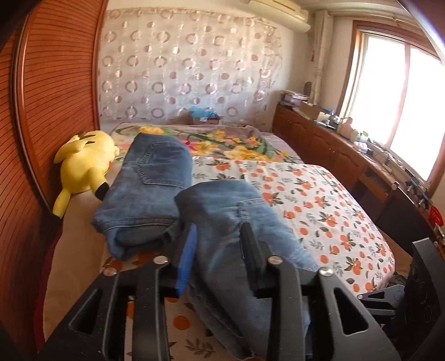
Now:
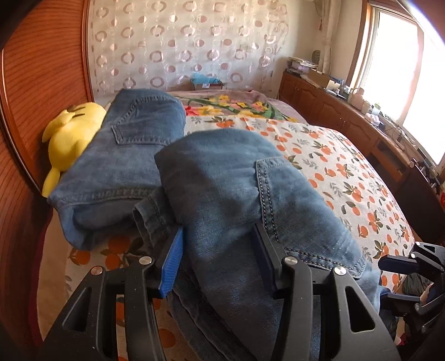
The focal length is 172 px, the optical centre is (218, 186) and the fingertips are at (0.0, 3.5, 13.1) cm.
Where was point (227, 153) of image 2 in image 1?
[220, 197]
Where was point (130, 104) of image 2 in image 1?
[147, 147]
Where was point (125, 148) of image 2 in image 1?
[151, 188]
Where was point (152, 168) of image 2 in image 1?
[173, 205]
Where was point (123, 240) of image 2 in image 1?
[149, 254]
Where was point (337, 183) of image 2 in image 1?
[313, 213]
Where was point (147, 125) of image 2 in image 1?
[166, 170]
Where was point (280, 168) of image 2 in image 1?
[256, 206]
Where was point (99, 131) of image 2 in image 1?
[124, 169]
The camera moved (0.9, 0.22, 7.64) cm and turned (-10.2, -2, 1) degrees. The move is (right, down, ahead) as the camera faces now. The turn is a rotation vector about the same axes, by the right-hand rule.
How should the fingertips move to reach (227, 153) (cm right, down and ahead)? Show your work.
Same point in image 1: (220, 197)
Lens distortion: small
Corrected for the turn = (220, 197) rotated by (10.2, 2, -1) degrees = (226, 166)
Shift in y = 166 − 153 = 13 px
Pixels from centre = 166 − 186 = -20 px
Depth = (focal length × move down − pixels from centre × move ahead) / shift = (172 × 0.22 − (-20) × 7.64) / 13 = (37.84 − (-152.8)) / 13 = 190.64 / 13 = 14.7 cm
Right of the camera = (x − centre x) × depth / focal length = (227 − 218) × 14.7 / 172 = 0.8 cm
Down from the camera = (y − centre y) × depth / focal length = (153 − 186) × 14.7 / 172 = -2.8 cm
Offset = (right, down, depth) − fingertips = (0.8, -2.8, 14.7) − (0.0, 3.5, 13.1) = (0.8, -6.3, 1.6) cm
Would closing now pinch that exact spot? no
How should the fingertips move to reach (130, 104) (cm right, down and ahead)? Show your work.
Same point in image 1: (147, 147)
Lens distortion: too large to triangulate
Depth ≈ 23.2 cm
Right of the camera ≈ -14.4 cm
Down from the camera ≈ -13.5 cm
Offset = (right, down, depth) − fingertips = (-14.4, -13.5, 23.2) − (0.0, 3.5, 13.1) = (-14.4, -17.0, 10.1) cm
Would closing now pinch that exact spot? no
